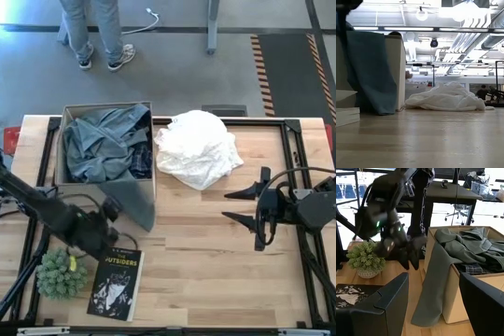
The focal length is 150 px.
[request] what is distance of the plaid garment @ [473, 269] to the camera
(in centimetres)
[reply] The camera's distance to the plaid garment @ [473, 269] comes out to 39.5 centimetres.
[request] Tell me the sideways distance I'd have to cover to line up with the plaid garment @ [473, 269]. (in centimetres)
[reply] The left-right offset of the plaid garment @ [473, 269] with respect to the end effector is 12.8 centimetres to the right.
